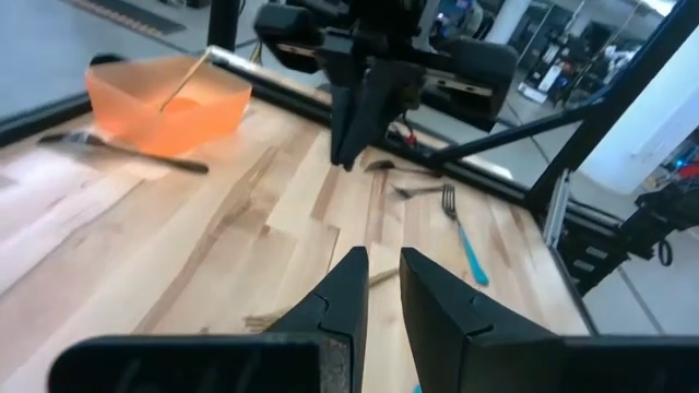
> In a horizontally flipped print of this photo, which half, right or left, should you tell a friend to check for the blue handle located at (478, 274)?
left
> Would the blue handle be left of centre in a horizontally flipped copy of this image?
yes
